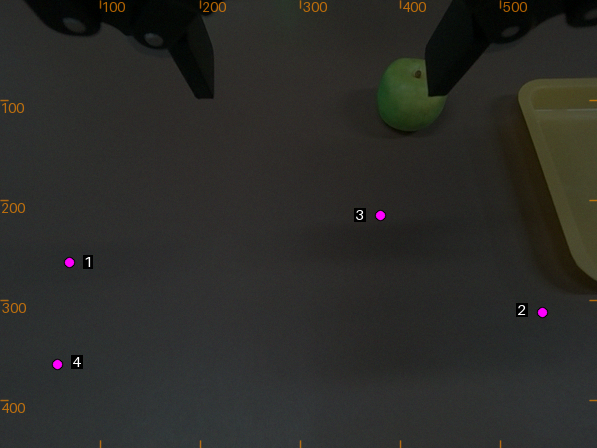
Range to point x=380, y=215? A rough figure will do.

39 cm.

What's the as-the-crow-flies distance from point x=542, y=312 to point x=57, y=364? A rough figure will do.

46 cm.

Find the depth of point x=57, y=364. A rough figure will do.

33 cm.

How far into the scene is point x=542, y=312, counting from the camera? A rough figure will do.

35 cm.

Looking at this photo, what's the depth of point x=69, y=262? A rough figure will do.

38 cm.

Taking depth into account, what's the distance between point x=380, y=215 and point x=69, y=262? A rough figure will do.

33 cm.

